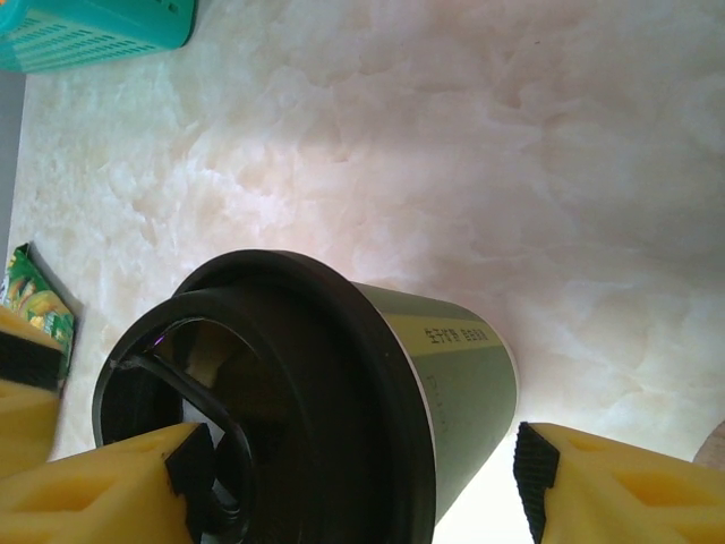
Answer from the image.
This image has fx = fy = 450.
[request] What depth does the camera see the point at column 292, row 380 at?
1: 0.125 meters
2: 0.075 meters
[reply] 2
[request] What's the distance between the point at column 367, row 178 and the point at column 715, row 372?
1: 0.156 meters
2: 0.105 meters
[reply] 1
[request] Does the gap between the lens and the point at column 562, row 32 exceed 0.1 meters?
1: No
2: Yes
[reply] 2
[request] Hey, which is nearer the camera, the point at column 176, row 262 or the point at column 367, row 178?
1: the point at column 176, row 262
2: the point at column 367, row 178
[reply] 2
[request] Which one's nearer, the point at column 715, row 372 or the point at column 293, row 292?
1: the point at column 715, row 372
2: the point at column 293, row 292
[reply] 2
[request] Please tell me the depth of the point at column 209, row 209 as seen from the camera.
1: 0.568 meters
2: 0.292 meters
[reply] 2
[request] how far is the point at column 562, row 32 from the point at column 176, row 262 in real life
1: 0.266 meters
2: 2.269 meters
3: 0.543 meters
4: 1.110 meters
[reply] 1
